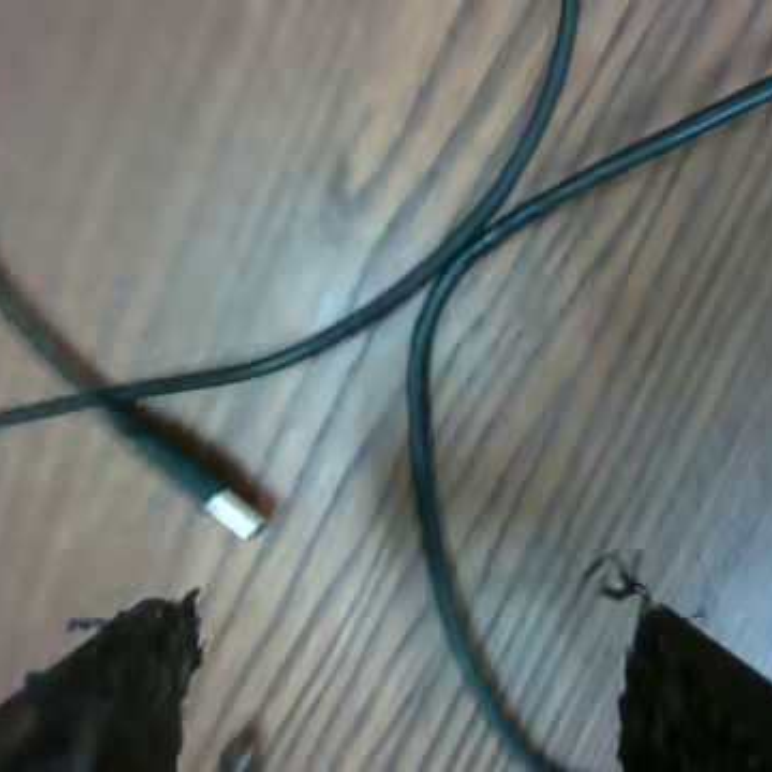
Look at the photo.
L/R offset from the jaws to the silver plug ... left by 4 cm
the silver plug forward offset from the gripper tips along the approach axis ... 7 cm
